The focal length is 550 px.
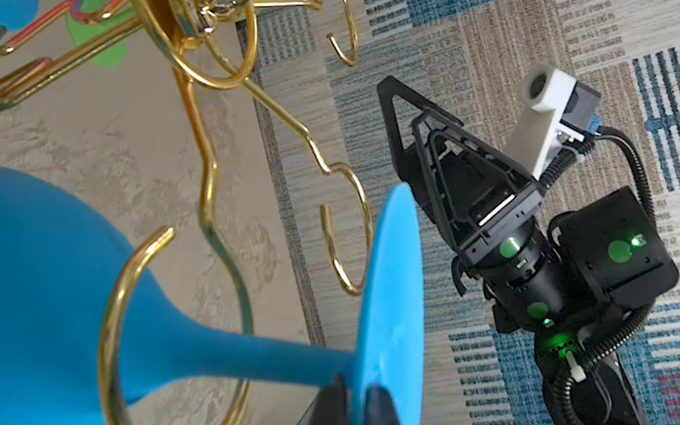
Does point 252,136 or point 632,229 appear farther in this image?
point 252,136

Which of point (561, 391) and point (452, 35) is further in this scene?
point (452, 35)

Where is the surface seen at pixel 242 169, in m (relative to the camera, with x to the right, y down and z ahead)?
(-0.129, -0.059, 0.732)

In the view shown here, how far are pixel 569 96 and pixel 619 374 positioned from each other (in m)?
0.19

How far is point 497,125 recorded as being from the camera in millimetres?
732

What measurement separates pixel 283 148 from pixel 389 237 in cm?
75.5

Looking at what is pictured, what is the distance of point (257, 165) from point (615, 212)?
0.49 metres

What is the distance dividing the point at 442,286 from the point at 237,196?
31.2 cm

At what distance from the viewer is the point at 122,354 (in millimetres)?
129

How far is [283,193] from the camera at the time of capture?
872mm

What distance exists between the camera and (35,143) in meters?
0.46

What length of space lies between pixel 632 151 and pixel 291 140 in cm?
54.3

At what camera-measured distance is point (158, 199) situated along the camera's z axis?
0.58 metres

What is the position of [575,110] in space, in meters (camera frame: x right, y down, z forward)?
(0.168, -0.070, 0.381)

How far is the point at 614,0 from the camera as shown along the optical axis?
0.64 meters

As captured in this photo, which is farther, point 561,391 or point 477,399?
point 477,399

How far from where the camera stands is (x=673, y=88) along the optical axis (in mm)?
642

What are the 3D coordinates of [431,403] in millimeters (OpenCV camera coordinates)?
(133, 249, 855)

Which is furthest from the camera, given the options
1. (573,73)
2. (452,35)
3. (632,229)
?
(452,35)

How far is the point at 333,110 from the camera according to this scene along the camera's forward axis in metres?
0.82

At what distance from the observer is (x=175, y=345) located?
126 millimetres

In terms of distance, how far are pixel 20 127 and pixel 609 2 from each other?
0.65 meters

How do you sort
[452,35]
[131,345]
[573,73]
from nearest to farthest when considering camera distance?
[131,345] < [573,73] < [452,35]
